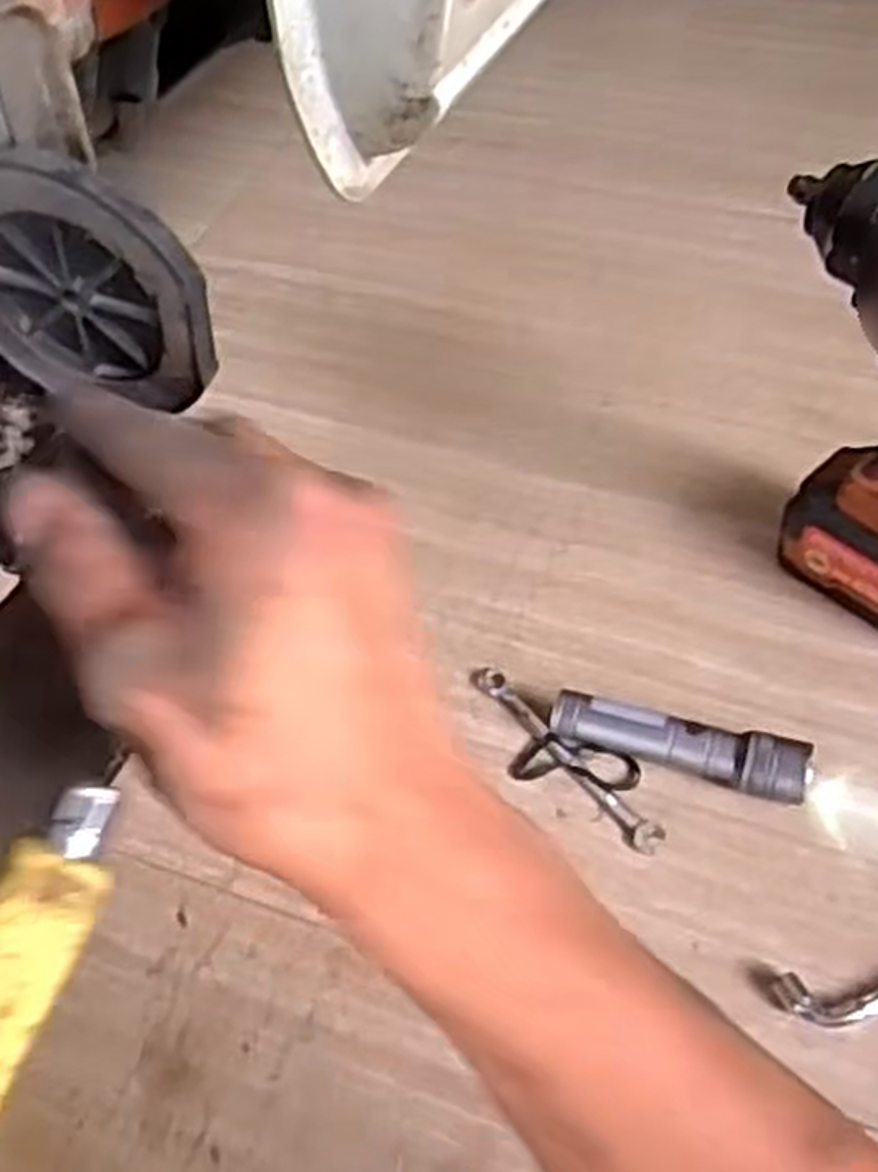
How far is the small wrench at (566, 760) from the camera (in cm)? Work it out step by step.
Edges: (470, 673), (655, 849)
True span parallel to the image plane ≈ 15.4 cm
Span in the image = √((655 - 470)² + (849 - 673)²) = 255 px
Focal length ≈ 1230 px
Depth = focal length · true span / span in the image = 1230 · 15.4 / 255 = 74.3 cm
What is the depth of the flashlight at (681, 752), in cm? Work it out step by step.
Edges: (549, 719), (811, 777)
True span parallel to the image plane ≈ 15.7 cm
Span in the image = √((811 - 549)² + (777 - 719)²) = 268 px
Depth = focal length · true span / span in the image = 1230 · 15.7 / 268 = 72.1 cm
